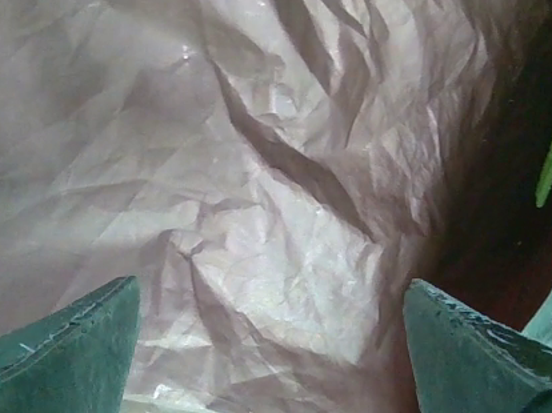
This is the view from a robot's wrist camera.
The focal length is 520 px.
Measured from the camera, the spot at (x=362, y=348) is 29.8 cm away.
From the look of it, the spot at (x=23, y=15) is 14.9 cm from the camera.
Measured from the camera, the spot at (x=179, y=248) is 20.7 cm away.
Of the two, the spot at (x=351, y=44) and the spot at (x=482, y=319), the farther is the spot at (x=351, y=44).
From the look of it, the spot at (x=248, y=128) is 20.3 cm from the camera.
The estimated depth of the spot at (x=192, y=380) from the camera is 23.9 cm.
In the real scene, the spot at (x=179, y=248) and the spot at (x=351, y=44) are separated by 10.8 cm, point to point.
